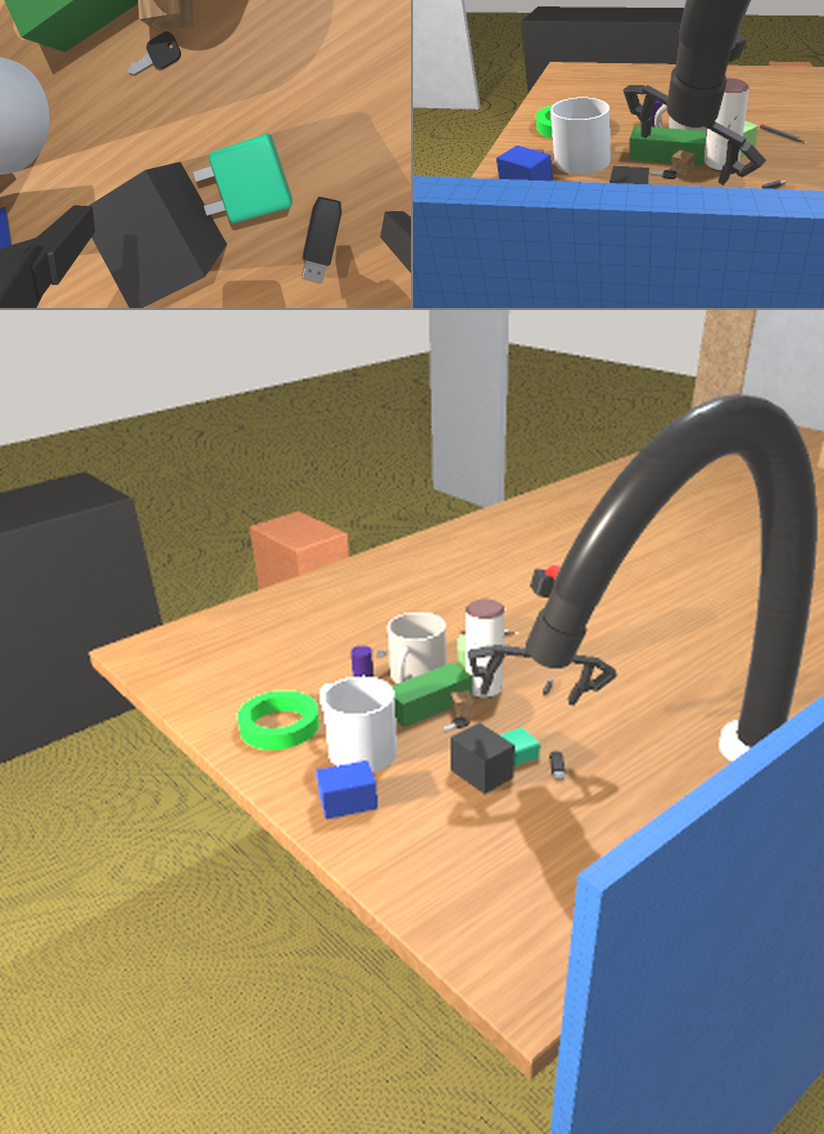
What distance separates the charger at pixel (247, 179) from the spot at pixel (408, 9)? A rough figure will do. Just about 131 millimeters.
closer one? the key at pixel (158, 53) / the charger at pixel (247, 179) Looks like the charger.
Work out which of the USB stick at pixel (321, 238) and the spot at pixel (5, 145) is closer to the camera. Looks like the USB stick at pixel (321, 238).
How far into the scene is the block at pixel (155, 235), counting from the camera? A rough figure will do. It's roughly 176 millimeters from the lens.
